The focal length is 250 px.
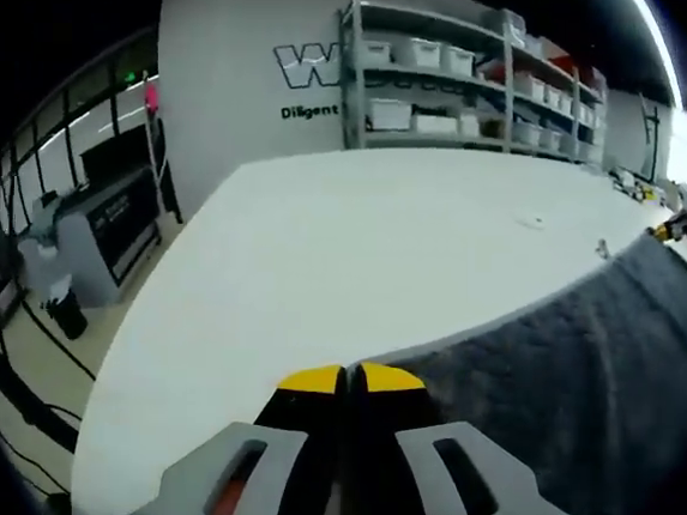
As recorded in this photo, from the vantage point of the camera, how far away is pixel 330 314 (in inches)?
6.49

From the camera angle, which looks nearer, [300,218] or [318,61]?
[300,218]

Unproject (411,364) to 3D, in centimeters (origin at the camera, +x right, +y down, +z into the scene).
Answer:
(3.5, 5.6, 12.1)

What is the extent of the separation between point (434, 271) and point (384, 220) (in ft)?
0.34

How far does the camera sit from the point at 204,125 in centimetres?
181.3

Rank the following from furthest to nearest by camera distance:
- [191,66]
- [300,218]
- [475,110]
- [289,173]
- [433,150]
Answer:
1. [475,110]
2. [191,66]
3. [433,150]
4. [289,173]
5. [300,218]

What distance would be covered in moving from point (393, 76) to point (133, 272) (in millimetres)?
2868

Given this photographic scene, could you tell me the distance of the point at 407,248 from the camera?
23.0 centimetres

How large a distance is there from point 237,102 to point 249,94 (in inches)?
5.14

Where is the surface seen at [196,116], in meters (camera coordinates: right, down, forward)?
(-1.330, -1.255, 1.742)

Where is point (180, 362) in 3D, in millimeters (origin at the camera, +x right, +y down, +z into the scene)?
(-103, 67, 127)

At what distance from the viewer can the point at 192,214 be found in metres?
2.17

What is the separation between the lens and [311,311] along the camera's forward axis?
167 mm

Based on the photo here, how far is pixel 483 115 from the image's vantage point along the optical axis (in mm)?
2338

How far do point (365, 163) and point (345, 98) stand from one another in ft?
6.32

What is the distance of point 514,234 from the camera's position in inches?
9.63

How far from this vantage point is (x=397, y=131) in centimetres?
197.6

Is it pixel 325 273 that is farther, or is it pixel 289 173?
pixel 289 173

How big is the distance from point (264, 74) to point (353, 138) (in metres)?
1.03

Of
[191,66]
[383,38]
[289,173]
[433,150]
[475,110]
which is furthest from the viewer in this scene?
[475,110]

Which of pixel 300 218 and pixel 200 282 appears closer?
pixel 200 282

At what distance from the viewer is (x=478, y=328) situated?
14.0 cm

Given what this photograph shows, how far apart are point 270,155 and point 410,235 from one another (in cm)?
224.1
